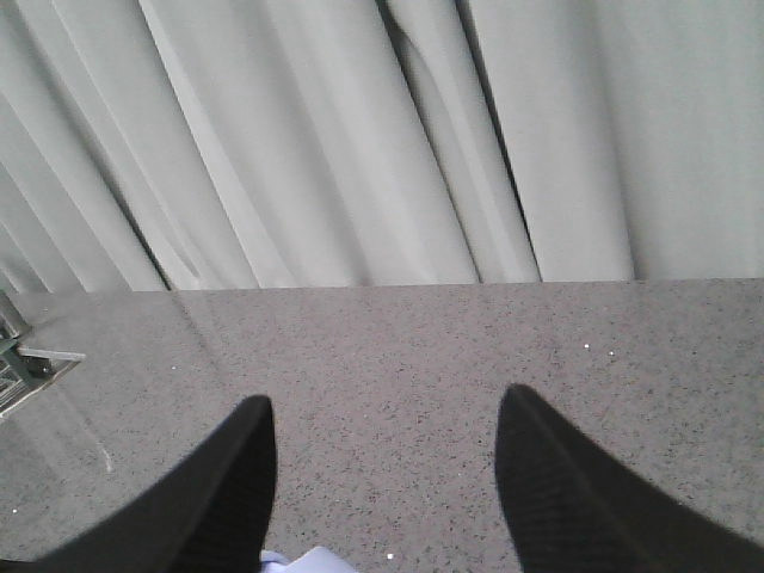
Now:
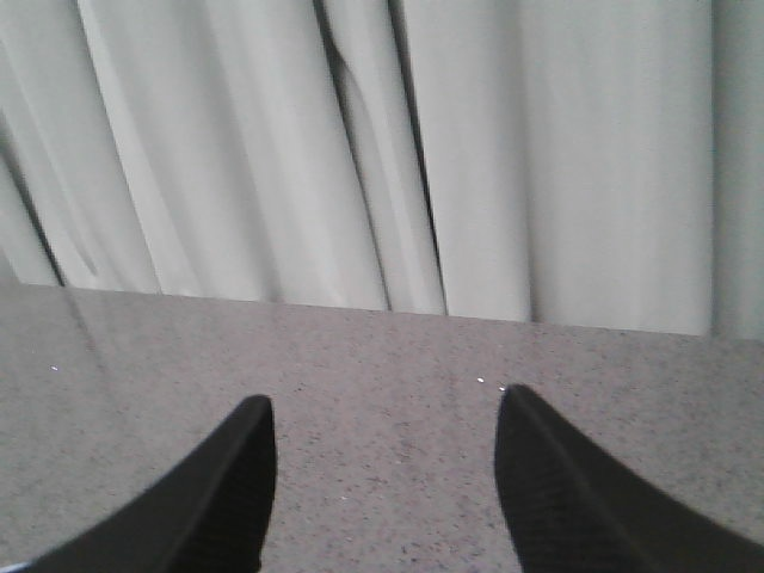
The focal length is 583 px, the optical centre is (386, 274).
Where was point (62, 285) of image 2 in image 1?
[169, 290]
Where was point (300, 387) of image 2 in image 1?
[401, 368]
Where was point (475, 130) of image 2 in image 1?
[554, 86]
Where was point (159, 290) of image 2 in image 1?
[256, 285]
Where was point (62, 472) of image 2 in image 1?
hidden
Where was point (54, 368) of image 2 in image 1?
[174, 367]
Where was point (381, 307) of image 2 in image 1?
[472, 280]
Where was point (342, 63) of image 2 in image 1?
[404, 38]
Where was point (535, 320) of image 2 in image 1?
[638, 278]
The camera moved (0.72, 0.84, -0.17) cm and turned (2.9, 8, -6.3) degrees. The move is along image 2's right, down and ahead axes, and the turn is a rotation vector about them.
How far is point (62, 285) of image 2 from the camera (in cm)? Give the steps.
Match in image 1: (169, 290)
Lens distortion: small
Without the rotation = (169, 290) rotated by (-2.9, -8, 6.3) degrees = (68, 291)
Parallax in x = 68 - 62 = 6 px, too small to triangulate
Depth by eye ≈ 95.3 cm
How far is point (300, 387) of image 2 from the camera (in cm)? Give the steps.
Match in image 1: (401, 368)
Lens distortion: small
Without the rotation = (401, 368) rotated by (-2.9, -8, 6.3) degrees = (307, 396)
Parallax in y = 396 - 387 = 9 px, too small to triangulate
Depth by eye ≈ 58.4 cm
